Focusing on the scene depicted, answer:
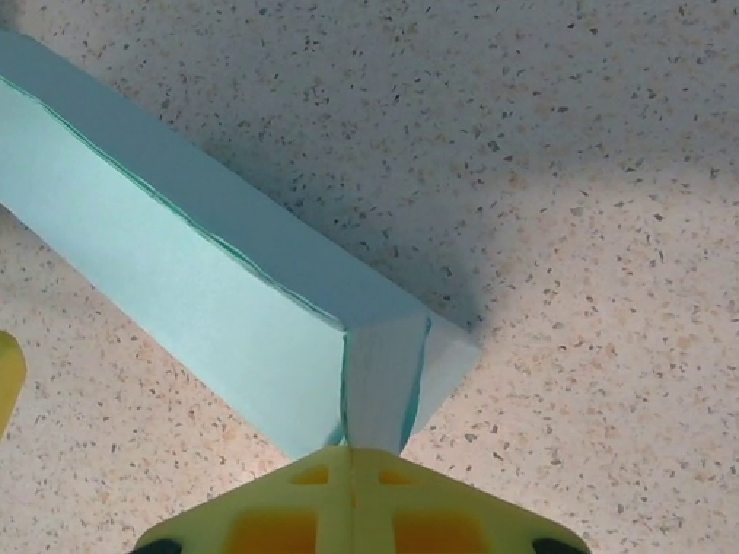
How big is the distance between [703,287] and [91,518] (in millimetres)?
284

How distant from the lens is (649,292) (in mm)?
208

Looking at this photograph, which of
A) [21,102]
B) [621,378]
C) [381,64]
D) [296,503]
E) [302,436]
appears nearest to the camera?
[296,503]

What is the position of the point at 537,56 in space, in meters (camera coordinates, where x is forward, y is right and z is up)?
(0.220, 0.065, 0.085)

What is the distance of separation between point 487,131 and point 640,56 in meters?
0.06

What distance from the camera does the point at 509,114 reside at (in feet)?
0.73

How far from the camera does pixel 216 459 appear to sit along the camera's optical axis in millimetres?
253

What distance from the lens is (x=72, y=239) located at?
0.474ft

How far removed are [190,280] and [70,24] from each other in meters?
0.23

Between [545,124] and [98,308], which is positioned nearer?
[545,124]

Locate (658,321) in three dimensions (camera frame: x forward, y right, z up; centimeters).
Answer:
(20.7, 10.3, -1.6)

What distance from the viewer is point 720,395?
0.20 m

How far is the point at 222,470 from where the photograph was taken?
25.3 cm

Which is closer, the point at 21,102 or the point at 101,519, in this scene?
the point at 21,102

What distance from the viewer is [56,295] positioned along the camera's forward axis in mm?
280

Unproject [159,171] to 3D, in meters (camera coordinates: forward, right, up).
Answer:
(0.141, -0.053, 0.027)

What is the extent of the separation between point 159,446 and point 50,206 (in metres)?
0.15

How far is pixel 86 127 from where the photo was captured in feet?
0.47

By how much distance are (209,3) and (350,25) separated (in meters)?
0.07

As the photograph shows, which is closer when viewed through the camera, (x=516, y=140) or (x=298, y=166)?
(x=516, y=140)

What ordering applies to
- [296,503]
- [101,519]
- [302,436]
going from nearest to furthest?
[296,503], [302,436], [101,519]

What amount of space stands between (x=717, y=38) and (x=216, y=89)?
0.661 ft

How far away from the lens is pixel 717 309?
0.20 metres
